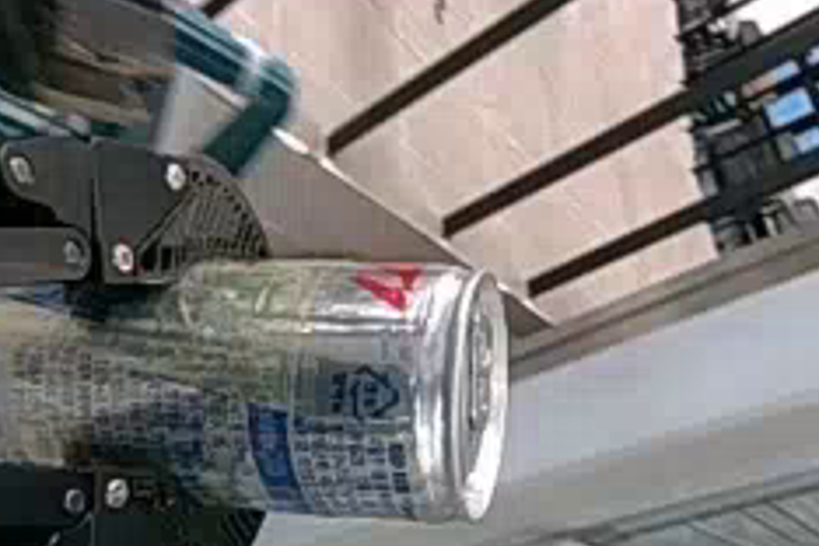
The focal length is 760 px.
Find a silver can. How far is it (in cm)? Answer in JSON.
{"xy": [299, 379], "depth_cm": 13.2}
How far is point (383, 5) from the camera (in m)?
1.528
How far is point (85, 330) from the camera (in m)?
0.144
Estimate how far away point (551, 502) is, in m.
0.303
